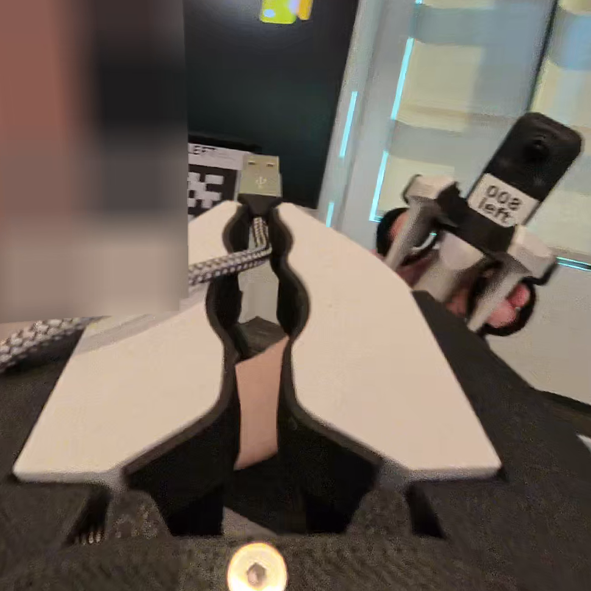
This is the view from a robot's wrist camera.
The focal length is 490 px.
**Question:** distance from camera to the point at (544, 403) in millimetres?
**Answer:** roughly 79 mm

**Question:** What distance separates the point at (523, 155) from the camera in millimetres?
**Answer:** roughly 335 mm

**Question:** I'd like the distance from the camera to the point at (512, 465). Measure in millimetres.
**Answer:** roughly 70 mm

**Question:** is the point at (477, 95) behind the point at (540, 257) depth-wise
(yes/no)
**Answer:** yes

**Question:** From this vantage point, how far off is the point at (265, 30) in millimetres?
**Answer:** roughly 1533 mm

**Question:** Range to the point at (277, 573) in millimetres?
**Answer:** roughly 56 mm

